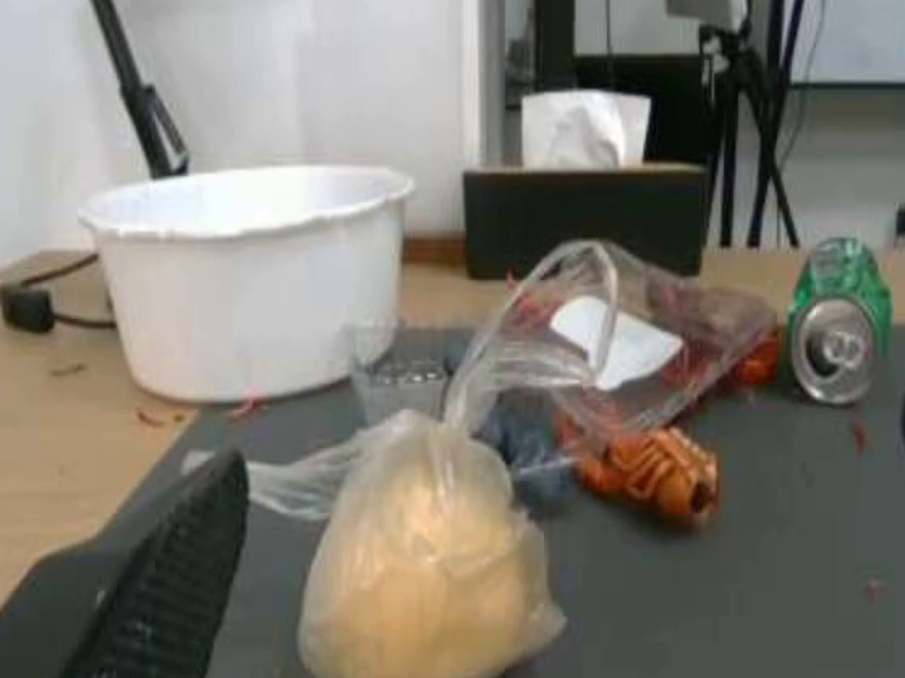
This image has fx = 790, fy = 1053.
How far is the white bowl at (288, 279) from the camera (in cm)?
50.3
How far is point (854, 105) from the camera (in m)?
2.680
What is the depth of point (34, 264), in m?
0.844
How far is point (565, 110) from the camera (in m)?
0.779
